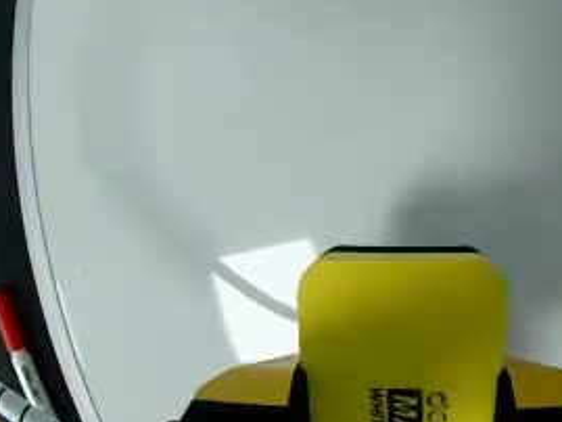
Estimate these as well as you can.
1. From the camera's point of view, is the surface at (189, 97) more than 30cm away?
No
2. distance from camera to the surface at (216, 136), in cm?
18.4cm
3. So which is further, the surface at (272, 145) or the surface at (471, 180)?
The surface at (272, 145)
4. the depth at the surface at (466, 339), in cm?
8.6cm
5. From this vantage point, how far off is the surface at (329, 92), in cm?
16.8cm
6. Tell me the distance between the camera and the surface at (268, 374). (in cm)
9.4cm
